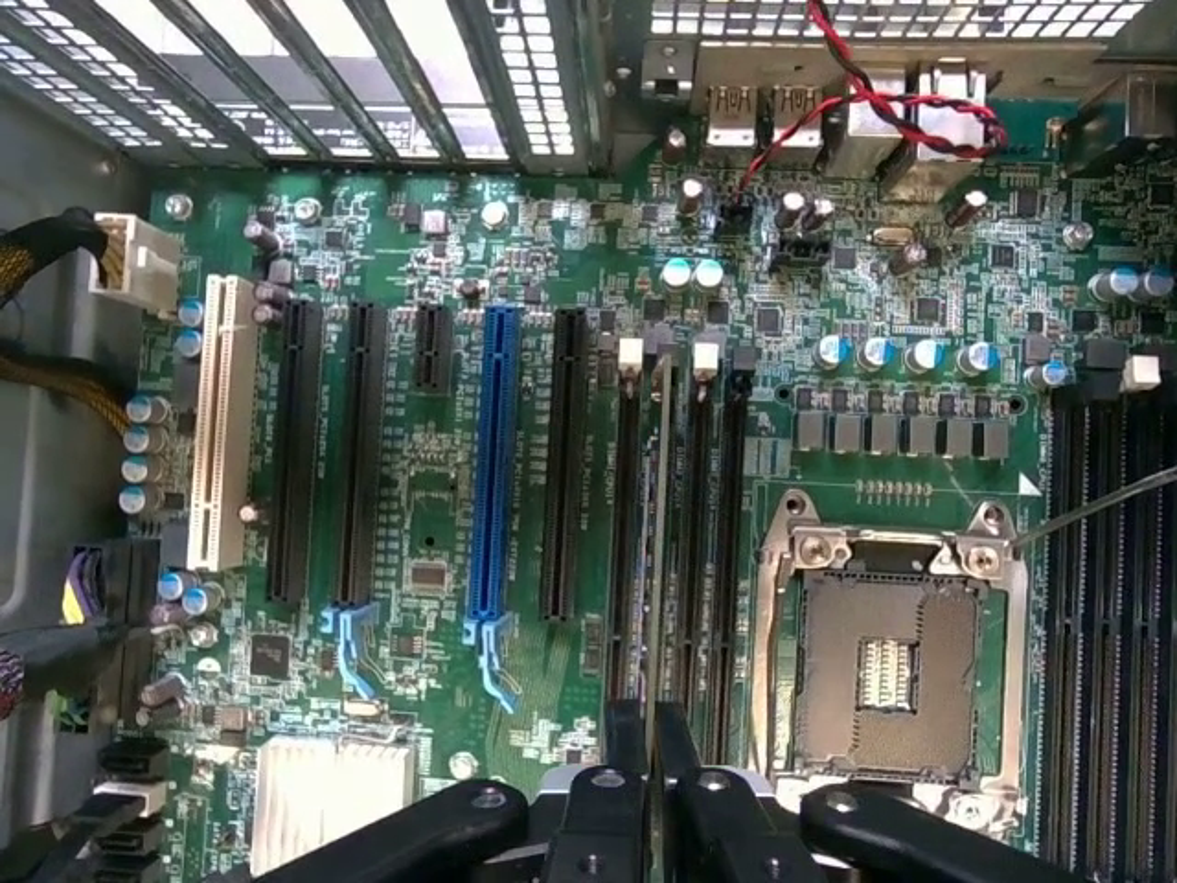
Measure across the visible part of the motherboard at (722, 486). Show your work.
Physical size ≈ 27.3 cm
Opposite edges: (123, 508), (1051, 475)
Size in pixels = √((1051 − 123)² + (508 − 475)²) = 929 px
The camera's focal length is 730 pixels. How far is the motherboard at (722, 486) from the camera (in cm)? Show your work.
Distance = focal length × physical size ÷ size in pixels = 730 × 27.3 ÷ 929 = 21.5 cm
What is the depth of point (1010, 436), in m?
0.21
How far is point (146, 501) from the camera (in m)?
0.22
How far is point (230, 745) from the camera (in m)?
0.22
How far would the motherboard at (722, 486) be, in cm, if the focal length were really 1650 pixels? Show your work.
Distance = focal length × physical size ÷ size in pixels = 1650 × 27.3 ÷ 929 = 48.5 cm
